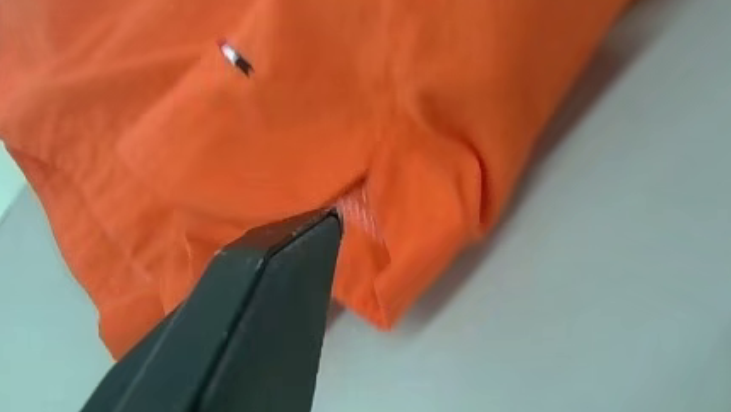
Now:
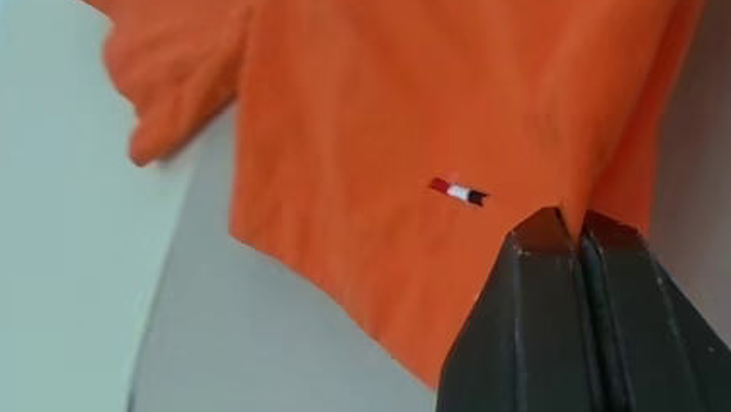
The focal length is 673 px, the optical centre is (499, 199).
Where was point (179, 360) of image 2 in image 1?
out of view
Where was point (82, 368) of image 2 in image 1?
out of view
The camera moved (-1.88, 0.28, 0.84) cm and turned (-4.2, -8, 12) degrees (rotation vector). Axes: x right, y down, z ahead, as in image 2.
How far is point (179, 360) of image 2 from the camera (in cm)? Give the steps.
Match in image 1: out of view, so can't triangulate
Depth by eye ~ 31.2 cm
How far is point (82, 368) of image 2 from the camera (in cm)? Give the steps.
Match in image 1: out of view, so can't triangulate
Depth by eye ~ 36.7 cm
